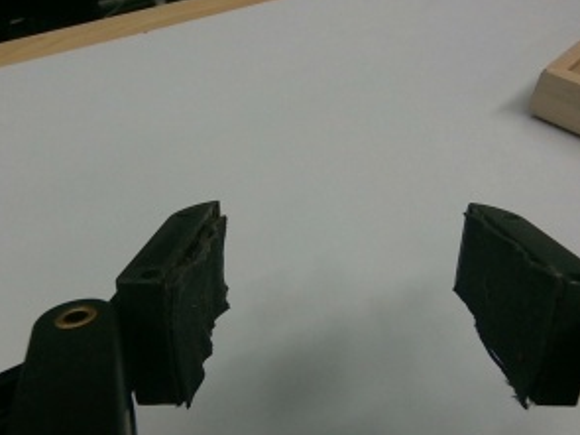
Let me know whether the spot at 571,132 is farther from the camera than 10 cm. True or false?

True

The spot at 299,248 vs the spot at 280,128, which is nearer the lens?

The spot at 299,248

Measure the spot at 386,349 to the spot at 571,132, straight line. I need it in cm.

17.2 cm

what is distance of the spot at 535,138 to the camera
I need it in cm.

23.2 cm

